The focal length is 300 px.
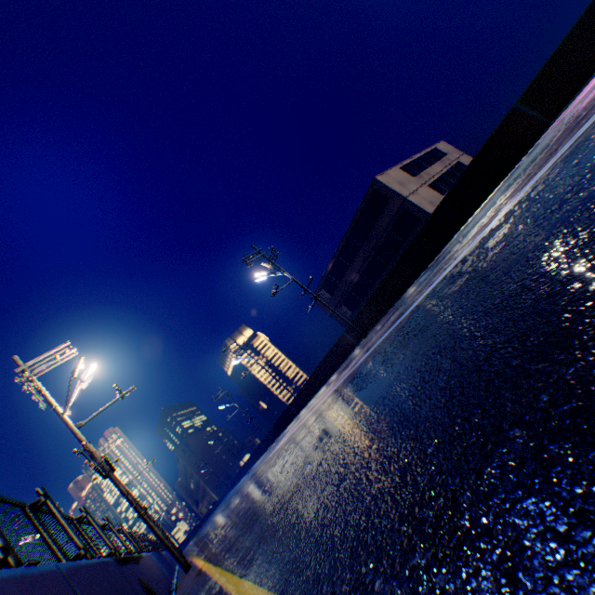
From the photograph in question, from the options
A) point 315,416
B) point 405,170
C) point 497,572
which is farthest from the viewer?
point 405,170

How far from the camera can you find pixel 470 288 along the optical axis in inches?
120

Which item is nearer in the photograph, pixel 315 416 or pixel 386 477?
pixel 386 477

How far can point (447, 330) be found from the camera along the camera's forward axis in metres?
2.68

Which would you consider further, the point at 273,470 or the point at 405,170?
the point at 405,170

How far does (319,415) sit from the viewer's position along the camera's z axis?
798 centimetres

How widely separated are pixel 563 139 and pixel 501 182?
6.91 metres

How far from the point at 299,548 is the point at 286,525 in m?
0.82

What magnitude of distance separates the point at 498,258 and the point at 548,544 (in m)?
2.83

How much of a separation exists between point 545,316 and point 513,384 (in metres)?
0.41

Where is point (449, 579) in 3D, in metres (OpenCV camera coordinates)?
(0.41, 0.77, 0.81)

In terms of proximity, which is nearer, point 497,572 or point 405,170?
point 497,572

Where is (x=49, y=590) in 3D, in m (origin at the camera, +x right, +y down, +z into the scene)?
(-1.80, 2.13, 2.16)

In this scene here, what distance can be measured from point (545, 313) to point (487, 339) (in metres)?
0.41

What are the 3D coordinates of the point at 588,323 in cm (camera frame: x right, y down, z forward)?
(104, 9, 107)

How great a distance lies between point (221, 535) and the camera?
7.87 meters

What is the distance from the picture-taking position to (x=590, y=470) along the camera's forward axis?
0.69 metres

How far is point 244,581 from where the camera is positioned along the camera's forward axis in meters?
2.60

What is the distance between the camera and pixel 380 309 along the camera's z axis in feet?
56.3

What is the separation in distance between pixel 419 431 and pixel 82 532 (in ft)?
24.6

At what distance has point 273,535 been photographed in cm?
287

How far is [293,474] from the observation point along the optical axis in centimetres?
454

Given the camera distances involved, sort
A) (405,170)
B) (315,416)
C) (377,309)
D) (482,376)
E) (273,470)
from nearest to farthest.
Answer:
(482,376), (273,470), (315,416), (377,309), (405,170)
